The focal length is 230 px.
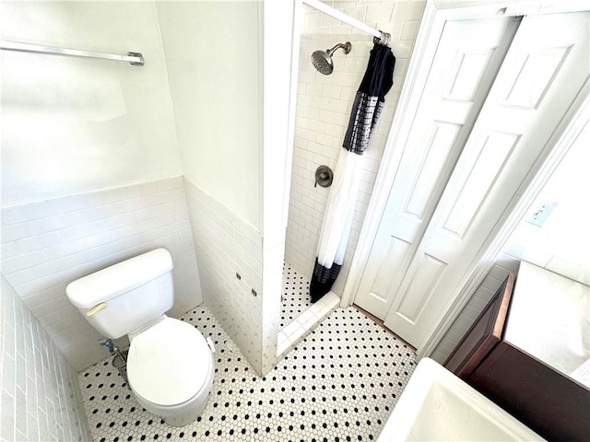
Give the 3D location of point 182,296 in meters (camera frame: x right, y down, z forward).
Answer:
(-0.83, 0.55, 1.65)

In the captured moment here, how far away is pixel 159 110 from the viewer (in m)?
1.11

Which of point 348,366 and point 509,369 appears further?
point 348,366

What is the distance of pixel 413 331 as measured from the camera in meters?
1.60

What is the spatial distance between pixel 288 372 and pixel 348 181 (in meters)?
1.29

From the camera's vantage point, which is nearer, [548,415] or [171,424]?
[548,415]

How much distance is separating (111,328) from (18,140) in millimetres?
895

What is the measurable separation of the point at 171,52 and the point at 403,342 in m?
2.24

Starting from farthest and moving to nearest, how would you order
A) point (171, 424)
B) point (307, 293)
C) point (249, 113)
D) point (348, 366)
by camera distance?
point (307, 293) > point (348, 366) > point (171, 424) > point (249, 113)

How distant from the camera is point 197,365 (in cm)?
110

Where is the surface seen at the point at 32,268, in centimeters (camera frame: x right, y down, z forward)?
(-117, 21, 100)

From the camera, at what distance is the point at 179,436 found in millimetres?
1170

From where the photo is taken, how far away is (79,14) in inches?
32.2

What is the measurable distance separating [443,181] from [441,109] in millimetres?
358

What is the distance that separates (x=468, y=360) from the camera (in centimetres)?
88

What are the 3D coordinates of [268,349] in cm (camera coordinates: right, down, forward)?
(-15, 76, 132)

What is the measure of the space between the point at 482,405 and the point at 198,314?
1730 millimetres

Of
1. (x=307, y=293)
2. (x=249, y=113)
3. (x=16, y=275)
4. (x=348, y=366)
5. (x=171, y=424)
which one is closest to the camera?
(x=249, y=113)

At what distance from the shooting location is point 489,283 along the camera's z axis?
45.2 inches

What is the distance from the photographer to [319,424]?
1246 mm

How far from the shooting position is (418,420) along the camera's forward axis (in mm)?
795

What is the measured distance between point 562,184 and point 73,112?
1.97m
